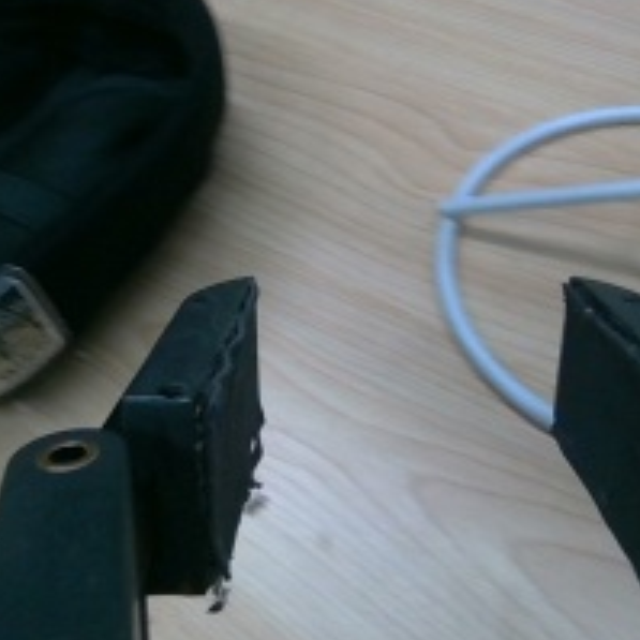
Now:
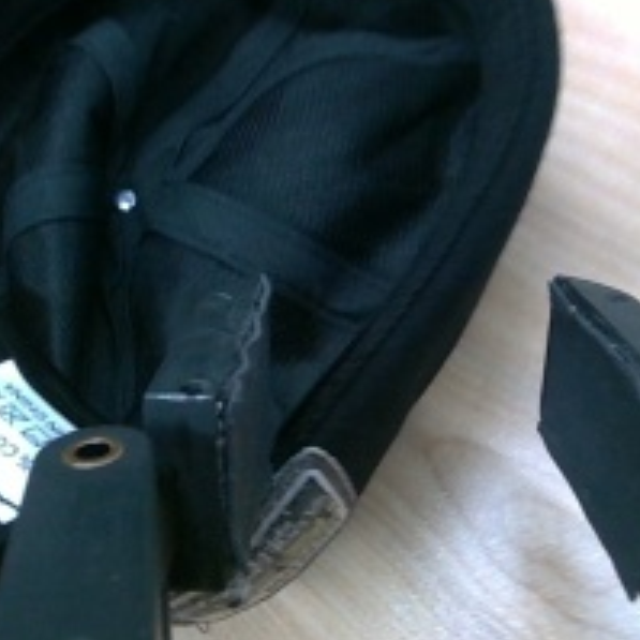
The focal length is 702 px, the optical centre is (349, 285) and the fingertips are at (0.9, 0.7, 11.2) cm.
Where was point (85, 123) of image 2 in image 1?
out of view
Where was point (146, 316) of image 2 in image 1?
out of view
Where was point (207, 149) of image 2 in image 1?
[4, 149]
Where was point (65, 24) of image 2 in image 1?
out of view
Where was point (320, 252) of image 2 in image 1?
[76, 209]
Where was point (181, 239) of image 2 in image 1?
out of view
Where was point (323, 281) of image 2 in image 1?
[78, 226]
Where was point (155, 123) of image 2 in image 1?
out of view
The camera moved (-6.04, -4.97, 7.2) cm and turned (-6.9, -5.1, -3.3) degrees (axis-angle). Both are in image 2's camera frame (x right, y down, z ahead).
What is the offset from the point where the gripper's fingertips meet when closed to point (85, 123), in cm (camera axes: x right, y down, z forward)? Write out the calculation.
In image 1: out of view, so can't triangulate
Depth ≈ 18.3 cm
Right of the camera = (x − centre x) × depth ÷ focal length = (85 − 349) × 18.3 ÷ 702 = -6.9 cm
Down from the camera = (y − centre y) × depth ÷ focal length = (123 − 285) × 18.3 ÷ 702 = -4.2 cm
Offset = (right, down, depth) − fingertips = (-6.9, -4.2, 18.3) − (0.9, 0.7, 11.2) = (-7.8, -4.9, 7.1) cm
Between the fingers? no
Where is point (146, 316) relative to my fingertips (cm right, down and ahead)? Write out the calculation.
In image 1: out of view, so can't triangulate
Depth ≈ 16.6 cm
Right of the camera = (x − centre x) × depth ÷ focal length = (146 − 349) × 16.6 ÷ 702 = -4.8 cm
Down from the camera = (y − centre y) × depth ÷ focal length = (316 − 285) × 16.6 ÷ 702 = 0.7 cm
Offset = (right, down, depth) − fingertips = (-4.8, 0.7, 16.6) − (0.9, 0.7, 11.2) = (-5.7, 0.0, 5.4) cm
Between the fingers? no
